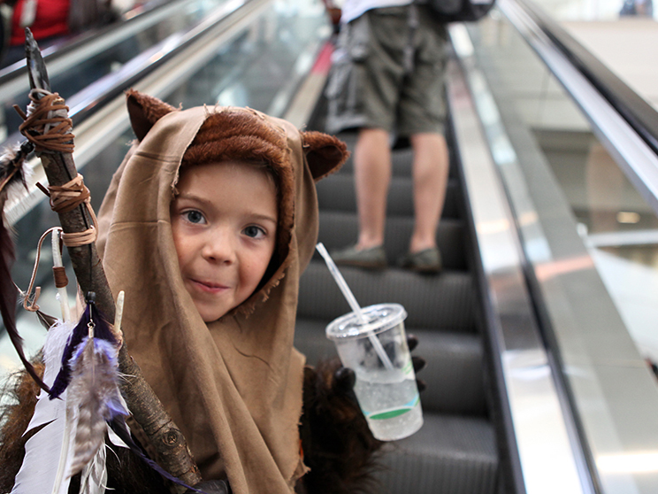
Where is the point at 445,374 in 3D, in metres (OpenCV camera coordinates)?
(0.38, 0.42, 2.03)

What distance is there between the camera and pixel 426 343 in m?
2.09

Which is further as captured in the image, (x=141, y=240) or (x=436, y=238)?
(x=436, y=238)

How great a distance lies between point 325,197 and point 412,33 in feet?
3.56

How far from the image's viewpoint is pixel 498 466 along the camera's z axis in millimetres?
1678

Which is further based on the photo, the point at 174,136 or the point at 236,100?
the point at 236,100

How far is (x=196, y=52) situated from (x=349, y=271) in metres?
1.14

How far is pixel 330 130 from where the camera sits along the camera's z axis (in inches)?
98.8

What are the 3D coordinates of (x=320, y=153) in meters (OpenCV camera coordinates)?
(-0.02, -0.17, 1.13)

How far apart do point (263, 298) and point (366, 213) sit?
1.45 metres

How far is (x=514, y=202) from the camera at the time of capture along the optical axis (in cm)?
282

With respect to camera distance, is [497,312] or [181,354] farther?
[497,312]

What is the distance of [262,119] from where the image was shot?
1.00 meters

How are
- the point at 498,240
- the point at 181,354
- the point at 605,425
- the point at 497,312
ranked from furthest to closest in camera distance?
the point at 498,240 → the point at 497,312 → the point at 605,425 → the point at 181,354

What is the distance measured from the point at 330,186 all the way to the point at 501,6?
6.08ft

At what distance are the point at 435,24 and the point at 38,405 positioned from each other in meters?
2.27

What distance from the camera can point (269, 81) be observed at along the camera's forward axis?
4.09m

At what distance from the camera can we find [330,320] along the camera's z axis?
92.8 inches

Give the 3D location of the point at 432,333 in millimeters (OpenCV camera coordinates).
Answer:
(383, 319, 2263)

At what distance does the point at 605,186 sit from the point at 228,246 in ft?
7.24

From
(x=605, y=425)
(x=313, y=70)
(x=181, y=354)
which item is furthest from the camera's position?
(x=313, y=70)

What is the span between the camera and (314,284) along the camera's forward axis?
2391mm

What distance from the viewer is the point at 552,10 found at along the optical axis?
6.94m
